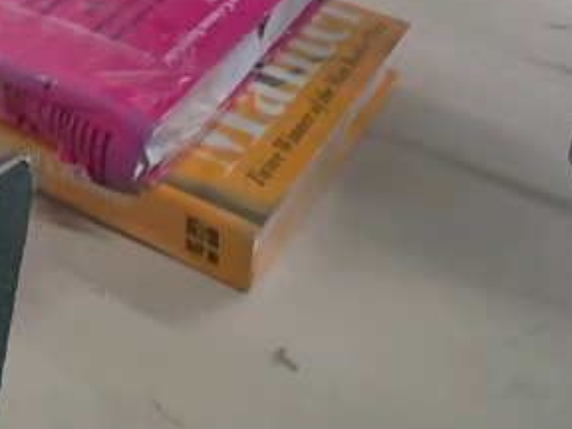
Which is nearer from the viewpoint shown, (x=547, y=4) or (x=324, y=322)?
(x=324, y=322)

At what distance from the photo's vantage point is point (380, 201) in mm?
291

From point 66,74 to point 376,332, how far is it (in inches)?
4.69

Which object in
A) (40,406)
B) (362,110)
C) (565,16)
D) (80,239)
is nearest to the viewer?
(40,406)

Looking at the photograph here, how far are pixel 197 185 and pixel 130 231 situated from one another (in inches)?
1.20

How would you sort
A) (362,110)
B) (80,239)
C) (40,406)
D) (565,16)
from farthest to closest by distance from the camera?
(565,16) → (362,110) → (80,239) → (40,406)

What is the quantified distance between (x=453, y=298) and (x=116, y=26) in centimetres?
13.9

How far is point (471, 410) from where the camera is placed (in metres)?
0.224

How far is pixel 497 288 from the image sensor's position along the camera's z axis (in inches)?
10.37

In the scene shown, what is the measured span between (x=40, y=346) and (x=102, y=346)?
1.7 centimetres

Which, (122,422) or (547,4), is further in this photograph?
(547,4)

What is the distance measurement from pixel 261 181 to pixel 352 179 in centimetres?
6.5

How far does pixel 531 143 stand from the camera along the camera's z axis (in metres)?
0.335

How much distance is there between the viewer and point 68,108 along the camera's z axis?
0.726 ft

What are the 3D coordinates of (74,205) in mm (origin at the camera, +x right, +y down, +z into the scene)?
(-69, -3, 255)

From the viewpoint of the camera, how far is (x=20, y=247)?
97 millimetres

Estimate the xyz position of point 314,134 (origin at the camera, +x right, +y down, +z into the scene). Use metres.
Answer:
(0.010, -0.028, 0.269)

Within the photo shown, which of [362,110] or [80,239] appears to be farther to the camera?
[362,110]

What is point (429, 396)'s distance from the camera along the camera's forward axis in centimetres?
22.6

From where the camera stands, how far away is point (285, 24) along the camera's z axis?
0.303m

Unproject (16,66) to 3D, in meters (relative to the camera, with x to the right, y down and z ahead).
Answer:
(-0.080, -0.044, 0.226)

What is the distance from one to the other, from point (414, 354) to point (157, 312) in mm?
75

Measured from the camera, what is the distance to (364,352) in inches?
9.22
